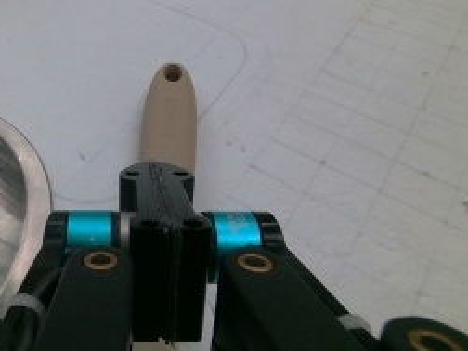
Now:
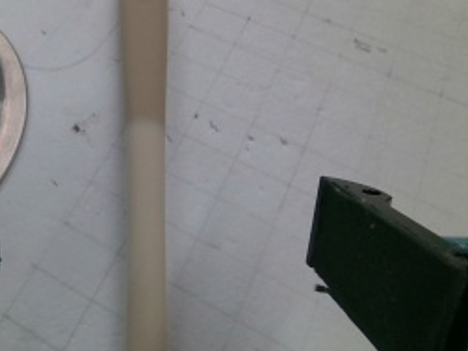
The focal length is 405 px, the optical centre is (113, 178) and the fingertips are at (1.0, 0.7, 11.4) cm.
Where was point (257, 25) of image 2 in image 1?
[333, 171]
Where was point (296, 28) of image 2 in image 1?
[383, 180]
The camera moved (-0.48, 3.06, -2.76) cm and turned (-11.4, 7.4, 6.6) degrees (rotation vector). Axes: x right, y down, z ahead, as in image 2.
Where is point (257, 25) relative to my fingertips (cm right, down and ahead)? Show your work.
Same point in image 1: (333, 171)
Lens distortion: small
Without the rotation = (333, 171) rotated by (11.4, -7.4, -6.6) degrees = (268, 70)
Parallax in y = 70 - 25 = 45 px
Pixels from centre = 70 - 178 = -108 px
Depth = (focal length * move down - pixels from centre * move ahead) / parallax = (405 * 3.06 - (-108) * (-2.76)) / 45 = (1239.3 - 298.08) / 45 = 941.22 / 45 = 20.9 cm
Right of the camera = (x - centre x) * depth / focal length = (257 - 113) * 20.9 / 405 = 7.4 cm
Down from the camera = (y - centre y) * depth / focal length = (25 - 178) * 20.9 / 405 = -7.9 cm
From the fingertips = (right, down, depth) - fingertips = (7.4, -7.9, 20.9) - (1.0, 0.7, 11.4) = (6.4, -8.6, 9.5) cm
Would the fingertips close on that exact spot? no
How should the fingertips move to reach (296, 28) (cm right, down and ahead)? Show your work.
Same point in image 1: (383, 180)
Lens distortion: small
Without the rotation = (383, 180) rotated by (11.4, -7.4, -6.6) degrees = (313, 74)
Parallax in y = 74 - 28 = 46 px
Pixels from centre = 74 - 178 = -104 px
Depth = (focal length * move down - pixels from centre * move ahead) / parallax = (405 * 3.06 - (-104) * (-2.76)) / 46 = (1239.3 - 287.04) / 46 = 952.26 / 46 = 20.7 cm
Right of the camera = (x - centre x) * depth / focal length = (296 - 113) * 20.7 / 405 = 9.4 cm
Down from the camera = (y - centre y) * depth / focal length = (28 - 178) * 20.7 / 405 = -7.7 cm
From the fingertips = (right, down, depth) - fingertips = (9.4, -7.7, 20.7) - (1.0, 0.7, 11.4) = (8.4, -8.4, 9.3) cm
Would the fingertips close on that exact spot? no
